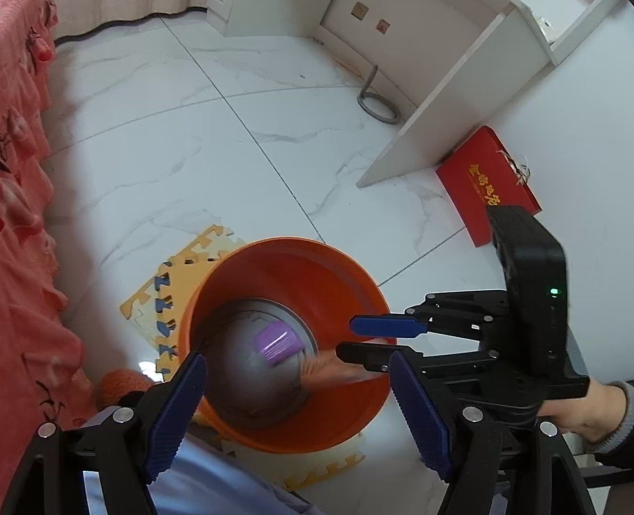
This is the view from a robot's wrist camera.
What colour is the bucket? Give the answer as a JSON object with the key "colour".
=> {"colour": "orange"}
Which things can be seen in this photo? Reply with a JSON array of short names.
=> ["bucket", "purple item", "foam mat", "tiled floor", "red item with gold writing", "pink fabric", "grey ring-shaped object", "white furniture", "wall", "hand-held gripper", "person's hand"]
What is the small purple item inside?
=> The bucket
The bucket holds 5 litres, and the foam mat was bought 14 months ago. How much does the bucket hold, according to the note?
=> The bucket holds 5 litres.
How far from the camera would you say the white desk panel located at [451, 100] is? Reply in plain English.
=> It's roughly 61.5 centimetres from the lens.
What's the depth to the purple packet located at [277, 343]? Reply in plain English.
=> Roughly 48.7 centimetres.
